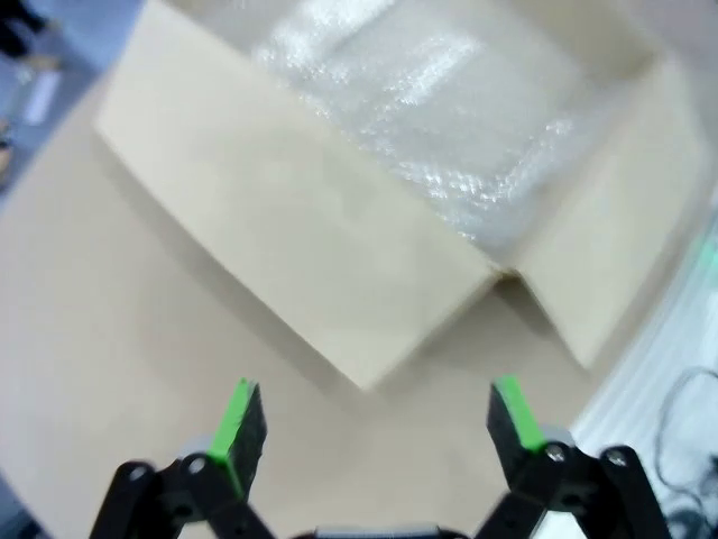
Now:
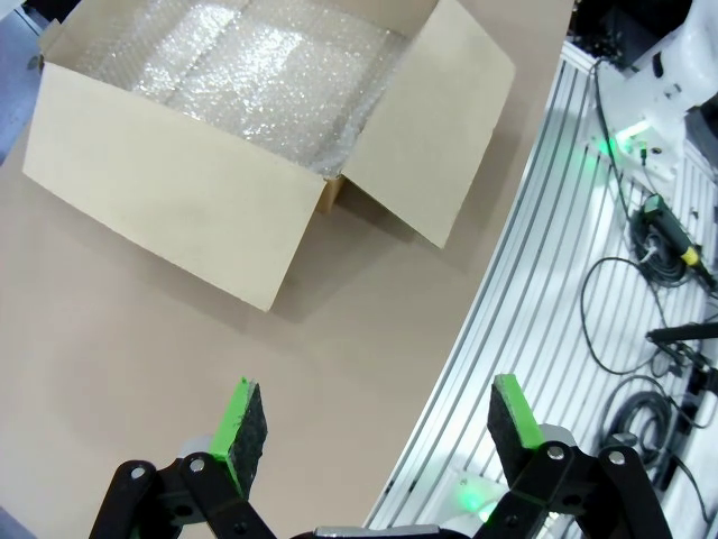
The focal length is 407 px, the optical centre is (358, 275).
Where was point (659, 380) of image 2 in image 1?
[702, 498]
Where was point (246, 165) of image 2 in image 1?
[396, 221]
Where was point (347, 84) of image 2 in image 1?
[522, 123]
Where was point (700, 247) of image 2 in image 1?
out of view
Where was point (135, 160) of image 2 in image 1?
[243, 161]
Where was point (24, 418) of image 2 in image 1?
[51, 402]
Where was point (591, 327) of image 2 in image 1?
[666, 438]
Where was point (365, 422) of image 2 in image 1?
[432, 518]
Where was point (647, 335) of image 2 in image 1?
[710, 455]
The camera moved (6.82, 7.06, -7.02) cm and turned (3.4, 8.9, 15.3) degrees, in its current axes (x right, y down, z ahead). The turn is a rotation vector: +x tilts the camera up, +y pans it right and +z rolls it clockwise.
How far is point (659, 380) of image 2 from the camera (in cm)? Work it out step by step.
Match in image 1: (702, 498)
Lens distortion: too large to triangulate
Depth by eye ≈ 59.4 cm
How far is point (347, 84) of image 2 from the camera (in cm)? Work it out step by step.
Match in image 1: (522, 123)
Lens distortion: too large to triangulate
Depth by eye ≈ 42.0 cm
